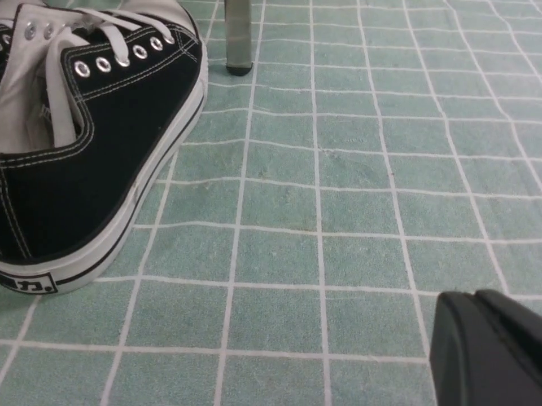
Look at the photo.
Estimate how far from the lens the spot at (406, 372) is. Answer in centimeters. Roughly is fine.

Around 23 centimeters.

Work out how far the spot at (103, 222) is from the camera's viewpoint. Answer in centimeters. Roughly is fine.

About 26 centimeters from the camera.

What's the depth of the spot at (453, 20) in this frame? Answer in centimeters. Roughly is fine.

That's 51 centimeters.

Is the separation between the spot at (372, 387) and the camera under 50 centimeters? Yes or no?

Yes.

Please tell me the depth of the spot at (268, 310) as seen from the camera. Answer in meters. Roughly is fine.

Approximately 0.25 meters.

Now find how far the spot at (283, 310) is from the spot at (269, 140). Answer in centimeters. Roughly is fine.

14 centimeters

